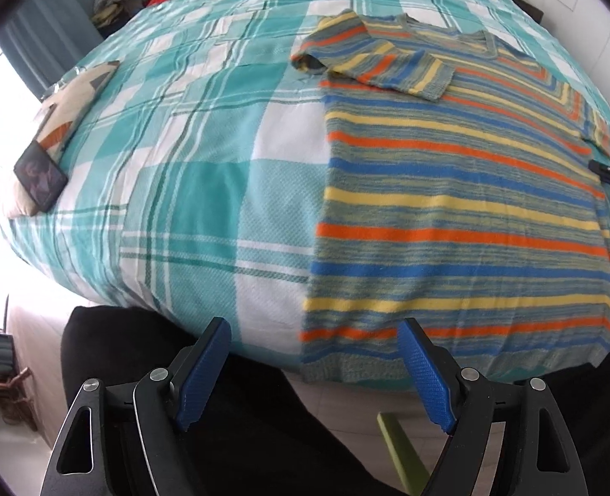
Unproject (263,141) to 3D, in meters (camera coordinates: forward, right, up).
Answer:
(0.214, -0.037, 0.094)

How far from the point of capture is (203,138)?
0.748 ft

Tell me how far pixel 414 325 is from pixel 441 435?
63.2 centimetres

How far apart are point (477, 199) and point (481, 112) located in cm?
11.7

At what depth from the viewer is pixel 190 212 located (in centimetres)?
20.7

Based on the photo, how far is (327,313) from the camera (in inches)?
7.23

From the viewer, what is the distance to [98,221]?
21.8cm

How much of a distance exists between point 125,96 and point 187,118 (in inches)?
8.21

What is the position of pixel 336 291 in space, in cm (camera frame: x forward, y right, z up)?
(18.0, 2.2, -3.1)

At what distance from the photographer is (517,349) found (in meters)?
0.151

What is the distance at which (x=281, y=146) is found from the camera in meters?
0.210

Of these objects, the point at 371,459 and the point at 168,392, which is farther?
the point at 371,459

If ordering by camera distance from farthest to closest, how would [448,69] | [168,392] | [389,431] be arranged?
[389,431]
[448,69]
[168,392]

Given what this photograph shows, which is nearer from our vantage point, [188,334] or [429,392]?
[429,392]

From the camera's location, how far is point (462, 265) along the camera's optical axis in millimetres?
162

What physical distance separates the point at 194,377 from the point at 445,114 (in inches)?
10.61

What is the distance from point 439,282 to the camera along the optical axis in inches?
6.51

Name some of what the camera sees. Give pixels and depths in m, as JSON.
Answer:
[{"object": "bed", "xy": [190, 175], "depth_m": 0.215}, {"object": "striped knit sweater", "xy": [463, 209], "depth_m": 0.168}]
